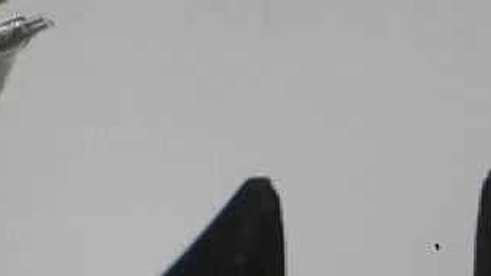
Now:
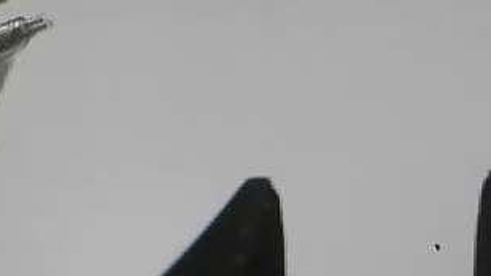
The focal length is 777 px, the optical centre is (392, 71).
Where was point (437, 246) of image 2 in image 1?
[437, 246]
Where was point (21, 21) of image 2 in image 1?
[22, 21]
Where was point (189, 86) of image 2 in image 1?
[190, 86]
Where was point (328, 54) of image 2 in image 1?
[328, 54]
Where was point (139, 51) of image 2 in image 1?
[139, 51]
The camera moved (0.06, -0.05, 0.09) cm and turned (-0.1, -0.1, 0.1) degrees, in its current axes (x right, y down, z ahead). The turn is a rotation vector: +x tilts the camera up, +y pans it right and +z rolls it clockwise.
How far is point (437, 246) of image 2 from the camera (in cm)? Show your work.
In image 1: (437, 246)
Lens distortion: small
Without the rotation = (437, 246) rotated by (0.1, 0.1, -0.1) degrees = (439, 245)
Disparity in x = 439 - 437 = 2 px, too small to triangulate
Depth ≈ 35.9 cm
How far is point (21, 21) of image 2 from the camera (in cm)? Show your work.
In image 1: (22, 21)
Lens distortion: small
Without the rotation = (22, 21) rotated by (0.1, 0.1, -0.1) degrees = (24, 20)
Disparity in x = 24 - 21 = 3 px, too small to triangulate
Depth ≈ 43.8 cm
